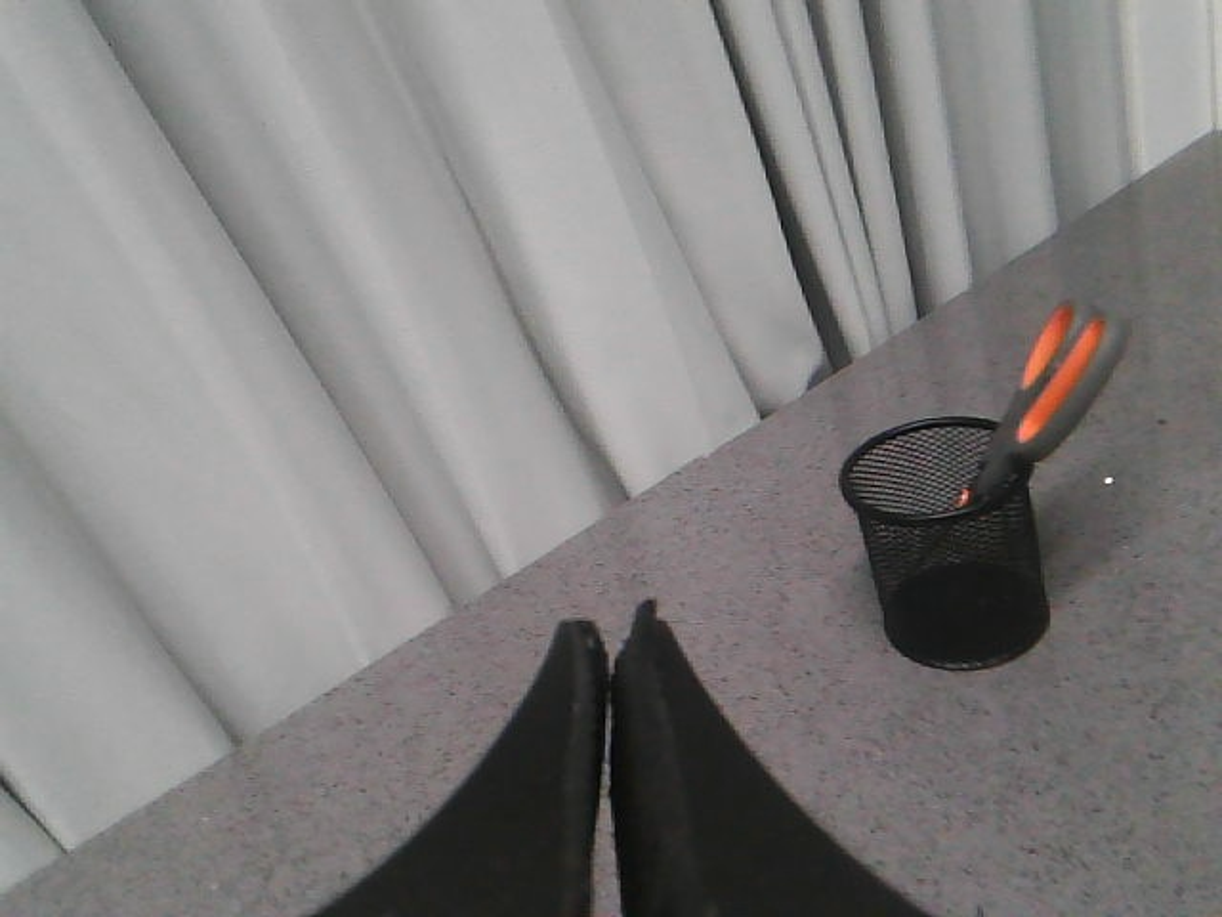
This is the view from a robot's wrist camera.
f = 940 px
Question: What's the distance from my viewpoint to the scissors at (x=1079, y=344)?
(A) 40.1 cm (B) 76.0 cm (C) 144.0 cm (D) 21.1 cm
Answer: (A)

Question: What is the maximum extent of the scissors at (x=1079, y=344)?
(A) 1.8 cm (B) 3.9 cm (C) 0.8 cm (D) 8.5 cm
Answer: (D)

